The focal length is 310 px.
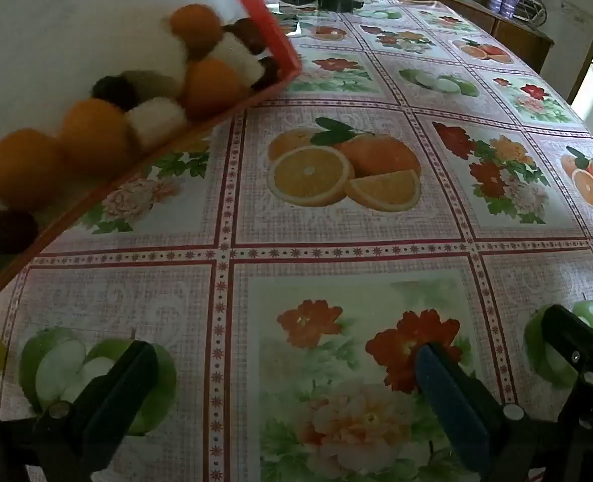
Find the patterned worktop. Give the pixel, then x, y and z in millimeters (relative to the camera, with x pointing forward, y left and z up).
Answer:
(340,254), at (136, -20, -6)

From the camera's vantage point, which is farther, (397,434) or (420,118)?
(420,118)

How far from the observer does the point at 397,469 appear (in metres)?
0.08

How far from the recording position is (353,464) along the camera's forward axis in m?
0.09

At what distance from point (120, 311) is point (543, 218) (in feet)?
0.80

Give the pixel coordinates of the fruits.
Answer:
(99, 108)

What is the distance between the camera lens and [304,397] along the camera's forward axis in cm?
10.1

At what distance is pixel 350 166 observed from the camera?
0.551 ft

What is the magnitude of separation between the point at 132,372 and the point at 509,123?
0.31m

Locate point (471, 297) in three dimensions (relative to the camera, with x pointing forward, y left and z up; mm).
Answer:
(125, -81, -25)

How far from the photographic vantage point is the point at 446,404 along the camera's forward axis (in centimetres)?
7.8

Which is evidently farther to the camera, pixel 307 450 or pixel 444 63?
pixel 444 63

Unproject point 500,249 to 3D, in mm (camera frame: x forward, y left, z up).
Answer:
(141, -110, -3)

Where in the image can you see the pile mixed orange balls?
(22, 169)

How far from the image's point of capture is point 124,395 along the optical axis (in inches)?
2.89

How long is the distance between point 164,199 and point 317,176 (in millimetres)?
82

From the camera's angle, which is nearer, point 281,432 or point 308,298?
point 281,432

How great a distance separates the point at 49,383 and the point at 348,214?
0.16 metres

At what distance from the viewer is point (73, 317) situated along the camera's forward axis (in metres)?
0.11

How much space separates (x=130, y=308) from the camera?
117 mm
